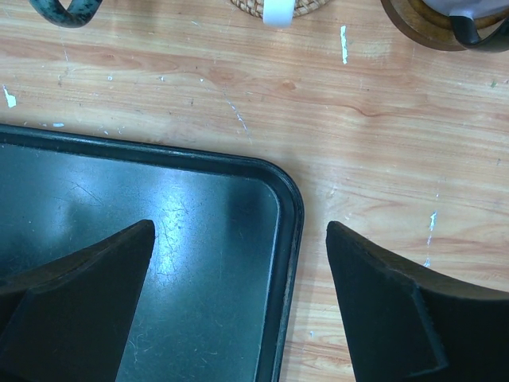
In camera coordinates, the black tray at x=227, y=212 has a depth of 23 cm.
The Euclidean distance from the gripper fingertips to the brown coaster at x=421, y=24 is 18 cm.
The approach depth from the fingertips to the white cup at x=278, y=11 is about 7 cm.
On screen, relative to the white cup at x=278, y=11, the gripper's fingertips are lower.
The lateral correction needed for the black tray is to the left.
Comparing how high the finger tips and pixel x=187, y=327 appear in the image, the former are higher.
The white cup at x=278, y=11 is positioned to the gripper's right.
